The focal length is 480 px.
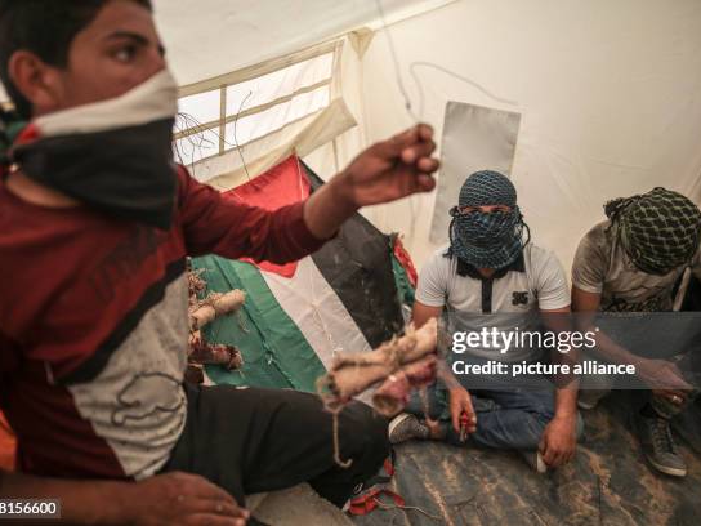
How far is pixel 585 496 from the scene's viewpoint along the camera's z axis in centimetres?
194

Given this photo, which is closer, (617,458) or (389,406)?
(389,406)

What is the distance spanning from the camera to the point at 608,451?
84.6 inches

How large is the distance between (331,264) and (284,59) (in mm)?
962

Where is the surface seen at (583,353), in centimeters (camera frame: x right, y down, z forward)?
(106, 41, 214)

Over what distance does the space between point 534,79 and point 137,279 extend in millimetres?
2217

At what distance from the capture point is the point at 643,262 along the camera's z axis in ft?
6.12

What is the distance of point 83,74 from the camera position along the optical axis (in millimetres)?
735

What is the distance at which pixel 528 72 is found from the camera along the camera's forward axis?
7.76ft

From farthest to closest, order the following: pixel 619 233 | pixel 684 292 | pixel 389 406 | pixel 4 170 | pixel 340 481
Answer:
pixel 684 292, pixel 619 233, pixel 340 481, pixel 389 406, pixel 4 170

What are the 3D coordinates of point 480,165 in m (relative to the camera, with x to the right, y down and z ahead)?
(0.72, -0.54, 2.61)

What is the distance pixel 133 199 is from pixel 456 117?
212 centimetres

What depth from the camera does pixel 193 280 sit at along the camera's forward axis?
2084mm

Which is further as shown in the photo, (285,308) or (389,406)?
(285,308)

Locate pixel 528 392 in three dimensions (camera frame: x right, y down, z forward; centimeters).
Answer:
(80, 58, 211)

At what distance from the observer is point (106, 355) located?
816 millimetres

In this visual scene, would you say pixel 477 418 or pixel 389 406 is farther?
pixel 477 418

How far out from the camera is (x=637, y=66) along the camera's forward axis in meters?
2.24

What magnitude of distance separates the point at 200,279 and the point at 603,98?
213 cm

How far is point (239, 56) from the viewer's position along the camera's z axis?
178cm

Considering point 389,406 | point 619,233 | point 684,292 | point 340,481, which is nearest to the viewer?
point 389,406

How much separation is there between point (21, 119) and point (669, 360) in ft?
8.11

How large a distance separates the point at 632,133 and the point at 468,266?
124cm
